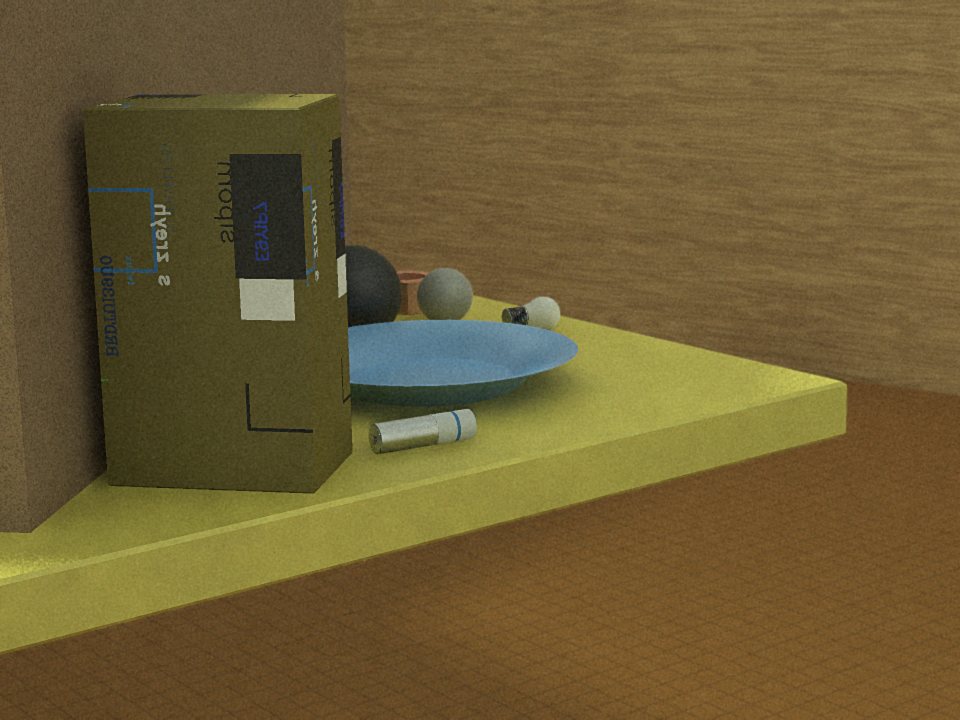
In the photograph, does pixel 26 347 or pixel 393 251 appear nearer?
pixel 26 347

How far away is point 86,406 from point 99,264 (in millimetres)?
66

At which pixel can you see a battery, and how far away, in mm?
[422,431], 880 mm

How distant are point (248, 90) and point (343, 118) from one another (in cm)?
23.8

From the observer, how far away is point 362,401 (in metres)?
0.975

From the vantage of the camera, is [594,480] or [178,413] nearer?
[178,413]

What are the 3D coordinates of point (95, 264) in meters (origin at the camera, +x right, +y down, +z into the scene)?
(-0.164, -0.041, 0.814)

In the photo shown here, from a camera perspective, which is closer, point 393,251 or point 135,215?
point 135,215

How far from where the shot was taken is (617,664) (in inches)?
115.49

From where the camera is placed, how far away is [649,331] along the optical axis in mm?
4992

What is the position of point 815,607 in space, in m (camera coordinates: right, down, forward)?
(0.556, 0.410, 3.156)

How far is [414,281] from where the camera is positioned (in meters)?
1.184

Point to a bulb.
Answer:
[534, 314]

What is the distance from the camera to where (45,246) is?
786 mm

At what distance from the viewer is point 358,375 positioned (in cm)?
101.3

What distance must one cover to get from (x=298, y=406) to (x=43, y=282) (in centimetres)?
11.8

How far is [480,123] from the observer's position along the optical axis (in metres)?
5.188

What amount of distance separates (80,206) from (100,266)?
0.031 metres

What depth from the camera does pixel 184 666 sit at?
2961 millimetres
